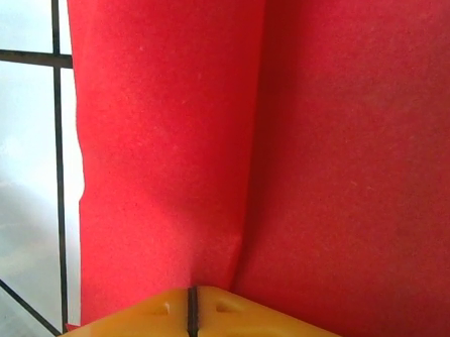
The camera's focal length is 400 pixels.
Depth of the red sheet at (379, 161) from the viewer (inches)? 2.5 in.
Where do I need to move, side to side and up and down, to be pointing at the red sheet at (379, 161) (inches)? Right: 1.1 in; up: 1.7 in.
